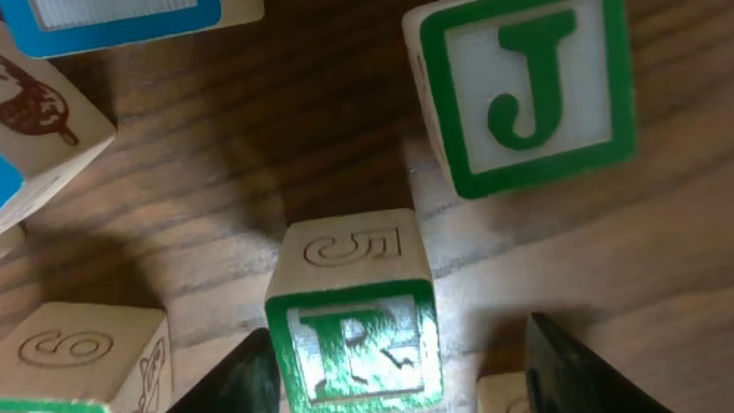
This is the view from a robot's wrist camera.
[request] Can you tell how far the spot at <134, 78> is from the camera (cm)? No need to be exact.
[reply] 10 cm
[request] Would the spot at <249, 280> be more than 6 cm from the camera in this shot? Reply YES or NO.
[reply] YES
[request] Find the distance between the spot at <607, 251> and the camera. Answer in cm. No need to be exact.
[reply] 12 cm
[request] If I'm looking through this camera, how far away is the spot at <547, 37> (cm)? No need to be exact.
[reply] 7 cm
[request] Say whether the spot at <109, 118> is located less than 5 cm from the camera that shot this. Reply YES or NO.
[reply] NO
